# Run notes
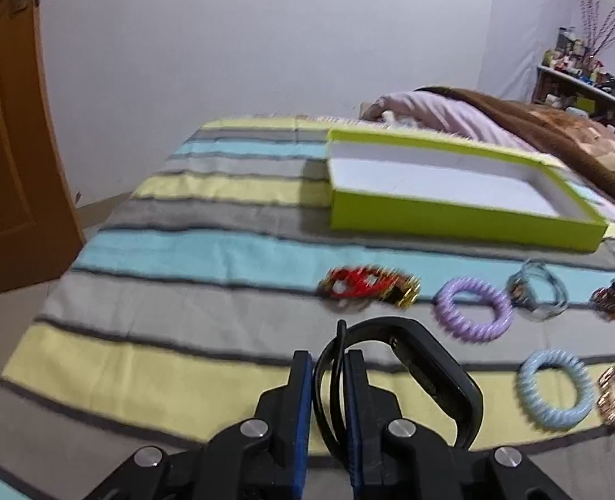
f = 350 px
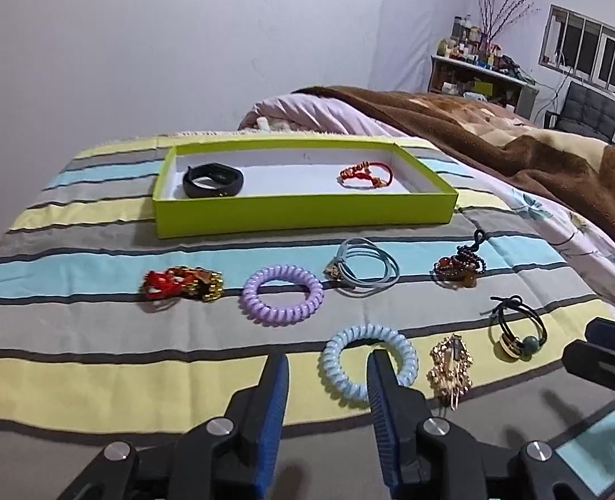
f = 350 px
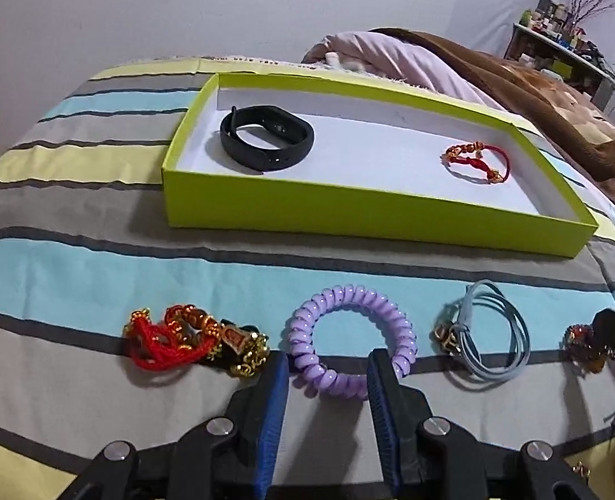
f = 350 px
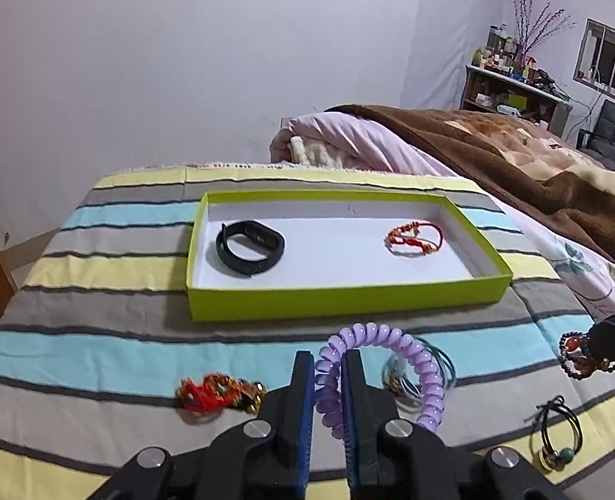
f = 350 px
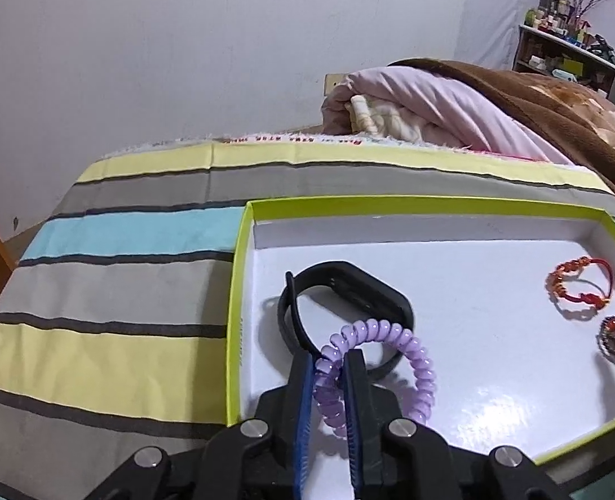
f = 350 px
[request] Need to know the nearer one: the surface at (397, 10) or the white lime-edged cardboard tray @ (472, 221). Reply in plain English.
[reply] The white lime-edged cardboard tray @ (472, 221) is in front.
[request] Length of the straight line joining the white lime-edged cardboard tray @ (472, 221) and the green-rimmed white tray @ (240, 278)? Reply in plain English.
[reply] Straight line: 15.1 centimeters.
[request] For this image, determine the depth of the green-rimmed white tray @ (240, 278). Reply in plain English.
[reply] About 15.2 centimeters from the camera.
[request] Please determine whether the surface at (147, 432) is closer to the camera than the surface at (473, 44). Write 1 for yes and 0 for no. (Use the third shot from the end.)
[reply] 1
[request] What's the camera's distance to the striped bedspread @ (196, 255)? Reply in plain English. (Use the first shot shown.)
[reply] Close to 23.1 centimeters.
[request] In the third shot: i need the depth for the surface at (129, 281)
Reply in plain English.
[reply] Somewhere near 14.3 centimeters.
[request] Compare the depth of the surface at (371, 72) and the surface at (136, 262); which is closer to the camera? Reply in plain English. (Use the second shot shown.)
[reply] The surface at (136, 262), it seems.
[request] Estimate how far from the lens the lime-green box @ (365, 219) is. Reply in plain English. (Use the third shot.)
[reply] About 17.0 centimeters from the camera.
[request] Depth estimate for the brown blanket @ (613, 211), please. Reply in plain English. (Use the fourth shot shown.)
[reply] Roughly 52.2 centimeters.
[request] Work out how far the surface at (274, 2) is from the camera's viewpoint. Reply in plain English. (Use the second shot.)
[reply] Depth: 123.7 centimeters.
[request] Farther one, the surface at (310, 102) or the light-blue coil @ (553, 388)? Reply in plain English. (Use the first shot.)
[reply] Probably the surface at (310, 102).
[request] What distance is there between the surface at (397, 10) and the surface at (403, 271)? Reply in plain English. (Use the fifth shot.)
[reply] Roughly 144.7 centimeters in a straight line.
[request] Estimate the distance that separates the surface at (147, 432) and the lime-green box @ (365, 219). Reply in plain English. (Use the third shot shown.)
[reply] About 13.5 centimeters.
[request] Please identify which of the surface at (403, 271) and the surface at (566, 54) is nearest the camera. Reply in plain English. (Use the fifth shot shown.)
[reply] Looks like the surface at (403, 271).
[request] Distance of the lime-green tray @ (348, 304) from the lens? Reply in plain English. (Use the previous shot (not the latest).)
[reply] About 25.6 centimeters from the camera.
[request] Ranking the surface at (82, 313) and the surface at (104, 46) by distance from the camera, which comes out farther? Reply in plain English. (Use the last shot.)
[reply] Probably the surface at (104, 46).
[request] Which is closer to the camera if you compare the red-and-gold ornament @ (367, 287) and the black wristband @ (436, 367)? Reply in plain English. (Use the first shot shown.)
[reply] The black wristband, it seems.
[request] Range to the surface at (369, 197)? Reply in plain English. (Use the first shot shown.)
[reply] 24.2 centimeters, roughly.
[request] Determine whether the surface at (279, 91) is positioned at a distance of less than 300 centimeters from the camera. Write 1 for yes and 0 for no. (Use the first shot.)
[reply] 1
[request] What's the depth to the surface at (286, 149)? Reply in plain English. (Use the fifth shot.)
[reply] I'd estimate 29.8 centimeters.
